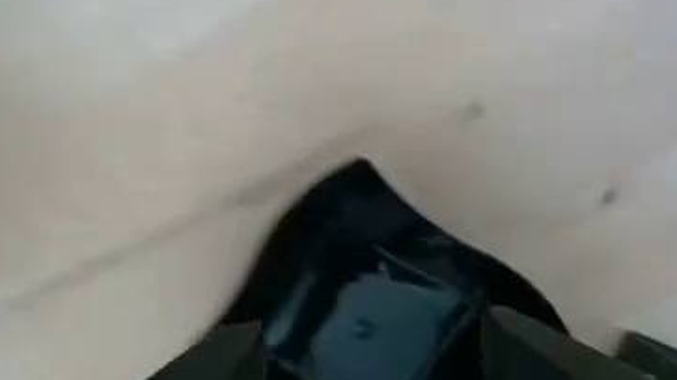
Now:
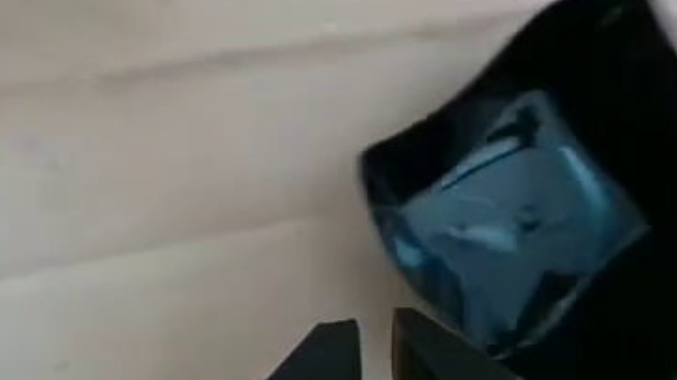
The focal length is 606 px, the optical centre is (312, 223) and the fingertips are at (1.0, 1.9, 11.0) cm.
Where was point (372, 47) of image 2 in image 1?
[191, 227]
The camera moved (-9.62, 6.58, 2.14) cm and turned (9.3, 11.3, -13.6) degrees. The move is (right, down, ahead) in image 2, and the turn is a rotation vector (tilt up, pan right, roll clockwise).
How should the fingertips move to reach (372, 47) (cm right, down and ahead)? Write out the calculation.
Match in image 1: (191, 227)
Lens distortion: small
With the camera's turn undone = (191, 227) rotated by (-9.3, -11.3, 13.6) degrees = (49, 283)
Shift in x = 49 - 372 = -323 px
Pixels from centre = 49 - 312 = -263 px
Depth = (focal length * move right - pixels from centre * move ahead) / shift = (606 * (-9.62) - (-263) * 2.14) / (-323) = (-5829.72 - (-562.82)) / (-323) = -5266.9 / (-323) = 16.3 cm
Right of the camera = (x - centre x) * depth / focal length = (372 - 312) * 16.3 / 606 = 1.6 cm
Down from the camera = (y - centre y) * depth / focal length = (47 - 223) * 16.3 / 606 = -4.7 cm
Offset = (right, down, depth) - fingertips = (1.6, -4.7, 16.3) - (1.0, 1.9, 11.0) = (0.6, -6.6, 5.3) cm
Between the fingers? no
